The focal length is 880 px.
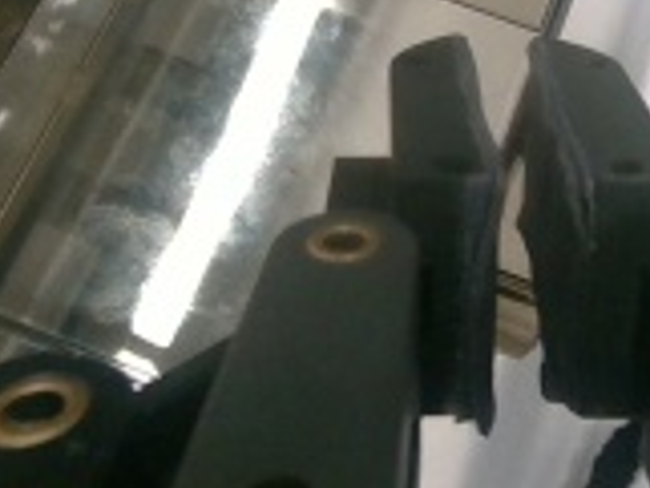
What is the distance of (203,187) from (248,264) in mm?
22

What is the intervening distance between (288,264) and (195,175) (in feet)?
0.43

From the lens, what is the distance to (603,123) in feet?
0.31

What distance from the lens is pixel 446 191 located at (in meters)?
0.09

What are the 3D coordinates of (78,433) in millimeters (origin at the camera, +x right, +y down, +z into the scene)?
(-17, 13, 66)

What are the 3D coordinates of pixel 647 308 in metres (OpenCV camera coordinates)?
(0.033, 0.007, 0.085)

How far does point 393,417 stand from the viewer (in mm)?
63

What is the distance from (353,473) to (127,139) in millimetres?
165

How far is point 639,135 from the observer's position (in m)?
0.09

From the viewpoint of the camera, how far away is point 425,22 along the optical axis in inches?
8.45

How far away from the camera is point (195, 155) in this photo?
21.0 cm

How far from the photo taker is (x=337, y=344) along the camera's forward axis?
0.07 meters

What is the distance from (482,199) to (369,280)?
0.056ft

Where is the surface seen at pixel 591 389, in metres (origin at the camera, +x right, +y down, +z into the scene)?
(0.028, 0.015, 0.090)

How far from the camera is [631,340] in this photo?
8.7cm

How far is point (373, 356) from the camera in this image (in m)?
0.07

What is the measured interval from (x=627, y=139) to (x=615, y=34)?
130 mm
